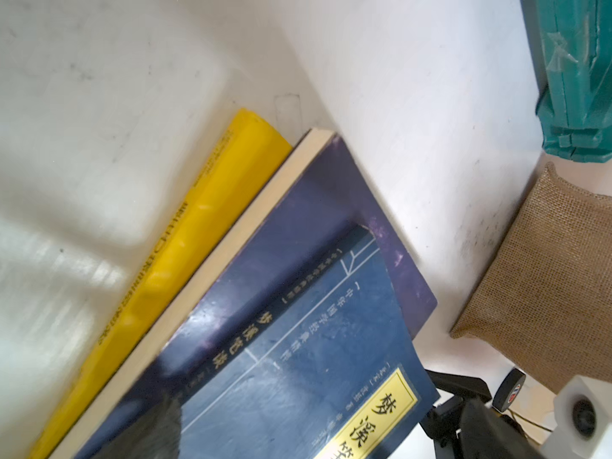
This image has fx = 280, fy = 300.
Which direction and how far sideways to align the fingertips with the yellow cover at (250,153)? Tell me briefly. Approximately 2.6 centimeters to the left.
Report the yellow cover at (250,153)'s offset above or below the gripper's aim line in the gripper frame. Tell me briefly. A correction of 7.2 centimeters up.
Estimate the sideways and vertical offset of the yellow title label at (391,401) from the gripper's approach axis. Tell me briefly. Move 4.2 centimeters to the right and 6.0 centimeters down.
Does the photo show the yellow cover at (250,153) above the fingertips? Yes.
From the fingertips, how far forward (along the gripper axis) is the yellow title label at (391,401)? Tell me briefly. 5.1 centimeters forward.
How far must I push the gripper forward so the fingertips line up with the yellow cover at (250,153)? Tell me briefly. Approx. 4.5 centimeters.
